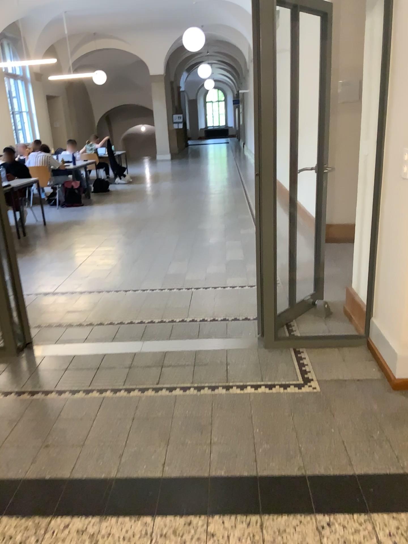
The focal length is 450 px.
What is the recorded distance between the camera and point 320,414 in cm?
226

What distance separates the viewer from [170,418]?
2291 millimetres

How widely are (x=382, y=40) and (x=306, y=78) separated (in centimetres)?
113

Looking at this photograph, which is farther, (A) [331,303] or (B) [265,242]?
(A) [331,303]

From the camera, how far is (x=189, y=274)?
4418 millimetres

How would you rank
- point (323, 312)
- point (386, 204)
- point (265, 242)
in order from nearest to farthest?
point (386, 204)
point (265, 242)
point (323, 312)

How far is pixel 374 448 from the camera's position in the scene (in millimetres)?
2010

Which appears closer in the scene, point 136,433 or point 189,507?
point 189,507

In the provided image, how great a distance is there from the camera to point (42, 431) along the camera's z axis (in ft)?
7.34

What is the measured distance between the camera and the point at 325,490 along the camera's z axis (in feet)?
5.90

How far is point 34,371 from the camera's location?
9.16ft

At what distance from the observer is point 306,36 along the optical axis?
3.29 meters

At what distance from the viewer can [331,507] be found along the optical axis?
172cm

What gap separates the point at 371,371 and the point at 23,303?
2.37 meters

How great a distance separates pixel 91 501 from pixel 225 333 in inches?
61.5

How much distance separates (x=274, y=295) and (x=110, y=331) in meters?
1.25

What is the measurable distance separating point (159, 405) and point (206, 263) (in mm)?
2408

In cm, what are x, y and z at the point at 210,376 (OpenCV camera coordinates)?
(4, 64, 265)

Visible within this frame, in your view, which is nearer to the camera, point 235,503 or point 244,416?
point 235,503

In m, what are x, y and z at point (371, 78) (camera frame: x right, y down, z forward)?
(0.91, -1.01, 2.45)

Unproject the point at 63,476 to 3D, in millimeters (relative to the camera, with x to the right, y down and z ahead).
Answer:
(-599, 903, 1948)

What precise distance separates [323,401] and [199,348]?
912mm

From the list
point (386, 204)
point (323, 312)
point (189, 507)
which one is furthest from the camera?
point (323, 312)
